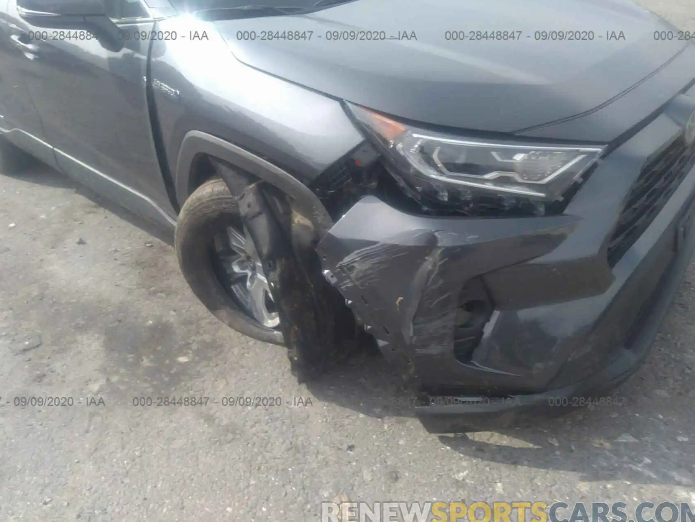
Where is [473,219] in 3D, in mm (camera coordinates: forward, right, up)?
(1805, 356, 117)

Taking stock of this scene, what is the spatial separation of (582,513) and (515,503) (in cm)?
21

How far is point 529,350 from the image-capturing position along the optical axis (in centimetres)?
190

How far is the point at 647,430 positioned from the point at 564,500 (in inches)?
18.1

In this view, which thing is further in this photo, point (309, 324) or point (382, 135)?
point (309, 324)

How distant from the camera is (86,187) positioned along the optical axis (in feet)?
13.1

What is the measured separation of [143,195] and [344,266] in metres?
1.46

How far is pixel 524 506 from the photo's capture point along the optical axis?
6.92ft

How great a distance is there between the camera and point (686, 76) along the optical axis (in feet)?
7.51

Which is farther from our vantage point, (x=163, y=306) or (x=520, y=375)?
(x=163, y=306)

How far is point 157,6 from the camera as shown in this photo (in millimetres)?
2449

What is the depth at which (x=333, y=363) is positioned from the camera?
2557 mm

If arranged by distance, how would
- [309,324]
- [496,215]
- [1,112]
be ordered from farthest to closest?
[1,112] → [309,324] → [496,215]

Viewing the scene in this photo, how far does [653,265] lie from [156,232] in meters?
2.74

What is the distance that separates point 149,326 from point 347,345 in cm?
112

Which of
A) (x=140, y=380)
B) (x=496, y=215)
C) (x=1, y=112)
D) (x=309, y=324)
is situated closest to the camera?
(x=496, y=215)

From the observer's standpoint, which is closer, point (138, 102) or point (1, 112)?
point (138, 102)

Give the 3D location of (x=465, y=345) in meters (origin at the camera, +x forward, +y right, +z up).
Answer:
(1.95, 0.36, -0.25)

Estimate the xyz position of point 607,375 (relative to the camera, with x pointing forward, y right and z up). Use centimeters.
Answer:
(205, 82, -36)

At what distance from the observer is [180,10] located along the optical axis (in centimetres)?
241

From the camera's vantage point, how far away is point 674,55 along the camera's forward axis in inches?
93.4

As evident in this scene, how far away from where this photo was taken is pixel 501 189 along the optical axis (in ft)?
5.92

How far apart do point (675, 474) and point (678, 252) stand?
0.78m
